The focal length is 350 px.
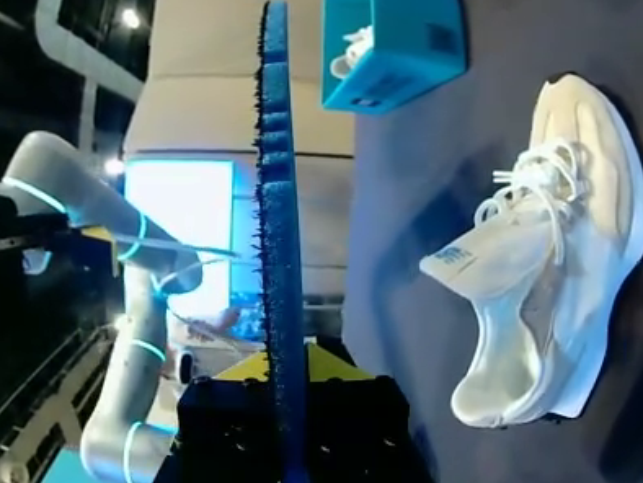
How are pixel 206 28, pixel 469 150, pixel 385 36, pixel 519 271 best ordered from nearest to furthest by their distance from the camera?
1. pixel 519 271
2. pixel 385 36
3. pixel 469 150
4. pixel 206 28

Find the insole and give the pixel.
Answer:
(276, 276)

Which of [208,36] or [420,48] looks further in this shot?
[208,36]

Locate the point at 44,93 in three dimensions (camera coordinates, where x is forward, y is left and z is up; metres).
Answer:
(3.324, 3.861, 2.027)

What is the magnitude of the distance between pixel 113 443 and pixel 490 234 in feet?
1.81

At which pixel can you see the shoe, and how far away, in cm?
[550,261], 18.1 cm

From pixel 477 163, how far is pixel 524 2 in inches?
8.50

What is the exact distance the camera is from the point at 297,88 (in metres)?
2.14

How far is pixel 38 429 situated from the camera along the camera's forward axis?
11.261 ft

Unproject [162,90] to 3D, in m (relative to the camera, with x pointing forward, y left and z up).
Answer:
(1.989, 1.071, 1.019)

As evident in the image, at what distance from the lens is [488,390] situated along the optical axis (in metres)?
0.24

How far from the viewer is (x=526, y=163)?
0.21 metres

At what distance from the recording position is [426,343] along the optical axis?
53.2 centimetres

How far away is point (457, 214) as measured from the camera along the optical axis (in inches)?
17.95

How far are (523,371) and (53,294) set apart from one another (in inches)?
234.61

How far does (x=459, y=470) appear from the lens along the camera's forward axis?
1.245ft

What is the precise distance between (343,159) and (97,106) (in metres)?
4.95

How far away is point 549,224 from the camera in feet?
0.61

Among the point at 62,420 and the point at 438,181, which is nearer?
the point at 438,181
